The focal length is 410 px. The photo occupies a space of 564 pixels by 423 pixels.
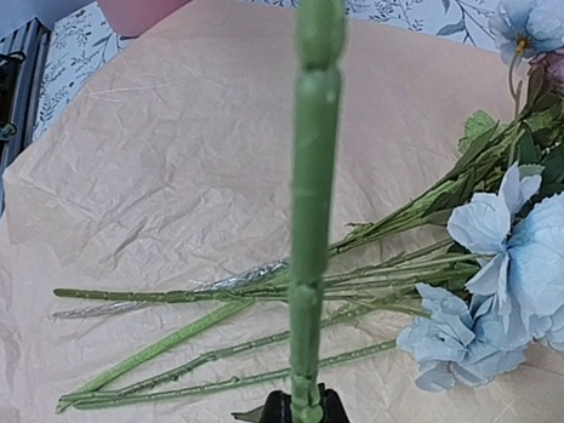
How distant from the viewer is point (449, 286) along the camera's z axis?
0.206 meters

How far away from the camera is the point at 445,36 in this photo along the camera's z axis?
349mm

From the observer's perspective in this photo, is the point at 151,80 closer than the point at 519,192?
No

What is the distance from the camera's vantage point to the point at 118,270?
293 mm

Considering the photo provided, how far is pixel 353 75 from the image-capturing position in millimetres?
337

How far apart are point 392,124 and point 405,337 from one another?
16.9 centimetres

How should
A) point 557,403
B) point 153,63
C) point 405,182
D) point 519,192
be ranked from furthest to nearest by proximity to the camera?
point 153,63
point 405,182
point 557,403
point 519,192

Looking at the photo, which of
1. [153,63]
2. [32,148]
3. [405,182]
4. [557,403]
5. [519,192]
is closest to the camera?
[519,192]

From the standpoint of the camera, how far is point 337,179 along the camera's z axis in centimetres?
29.5

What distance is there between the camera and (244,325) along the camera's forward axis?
25.8cm

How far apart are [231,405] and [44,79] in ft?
1.513

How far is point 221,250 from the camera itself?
28.3cm

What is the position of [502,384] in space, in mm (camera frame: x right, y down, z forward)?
(129, 104, 206)

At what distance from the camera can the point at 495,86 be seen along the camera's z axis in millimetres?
308

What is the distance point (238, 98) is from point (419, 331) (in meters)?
0.231

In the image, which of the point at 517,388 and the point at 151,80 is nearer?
the point at 517,388

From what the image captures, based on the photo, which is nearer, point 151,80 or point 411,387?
point 411,387

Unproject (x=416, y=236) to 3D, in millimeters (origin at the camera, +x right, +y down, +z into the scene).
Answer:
(89, 17, 264)

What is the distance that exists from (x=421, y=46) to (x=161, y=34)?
0.250 m

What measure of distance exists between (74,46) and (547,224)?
1.841 ft

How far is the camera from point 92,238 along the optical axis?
0.986 feet

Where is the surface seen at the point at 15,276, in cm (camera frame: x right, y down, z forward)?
(-23.3, 5.9, 30.8)

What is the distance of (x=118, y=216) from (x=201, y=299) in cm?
9.5
